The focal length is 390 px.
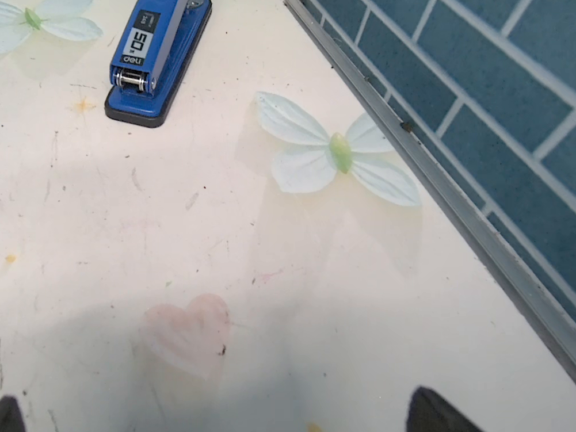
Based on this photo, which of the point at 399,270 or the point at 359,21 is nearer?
the point at 399,270

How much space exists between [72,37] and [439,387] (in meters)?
0.295

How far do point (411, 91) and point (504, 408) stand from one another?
241 millimetres

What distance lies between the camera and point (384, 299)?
0.200 meters

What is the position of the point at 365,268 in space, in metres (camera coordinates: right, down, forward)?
(0.036, 0.024, 0.207)

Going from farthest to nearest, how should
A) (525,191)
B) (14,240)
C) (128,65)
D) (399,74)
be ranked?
(399,74), (525,191), (128,65), (14,240)

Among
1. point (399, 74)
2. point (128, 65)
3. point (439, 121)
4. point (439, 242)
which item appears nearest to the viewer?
point (128, 65)

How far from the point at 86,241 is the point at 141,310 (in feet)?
0.140

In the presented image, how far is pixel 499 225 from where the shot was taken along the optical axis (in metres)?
0.313

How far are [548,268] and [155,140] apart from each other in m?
0.260

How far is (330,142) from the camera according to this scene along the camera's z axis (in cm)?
25.5

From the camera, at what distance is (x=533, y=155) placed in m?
0.277

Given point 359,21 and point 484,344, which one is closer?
point 484,344

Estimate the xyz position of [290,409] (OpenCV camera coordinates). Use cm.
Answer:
(-0.1, 7.0, 15.9)

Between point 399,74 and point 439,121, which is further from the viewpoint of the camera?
point 399,74

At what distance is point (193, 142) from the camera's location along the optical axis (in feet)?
0.739

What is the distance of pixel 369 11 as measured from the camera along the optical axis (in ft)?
1.223

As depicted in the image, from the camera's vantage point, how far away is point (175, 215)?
0.632 feet

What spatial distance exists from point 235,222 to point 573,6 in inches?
8.37

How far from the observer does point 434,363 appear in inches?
7.40

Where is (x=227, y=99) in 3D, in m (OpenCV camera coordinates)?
(-0.042, -0.073, 0.255)

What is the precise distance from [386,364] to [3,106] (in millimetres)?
242

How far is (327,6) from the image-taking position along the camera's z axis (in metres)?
0.426
